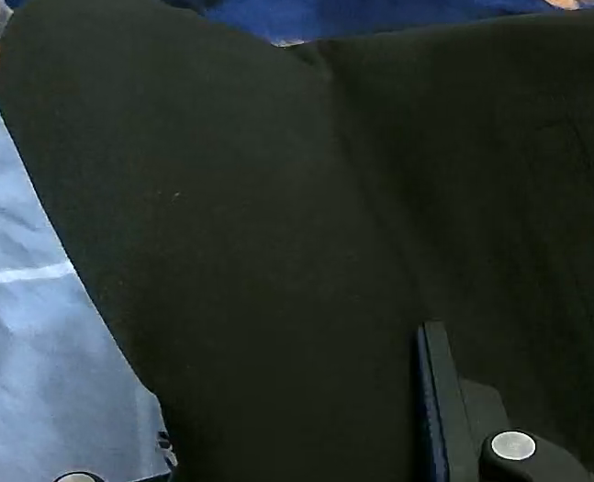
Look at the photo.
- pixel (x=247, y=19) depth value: 0.375 metres
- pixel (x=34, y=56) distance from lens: 0.133 metres
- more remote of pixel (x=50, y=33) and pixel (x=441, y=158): pixel (x=441, y=158)
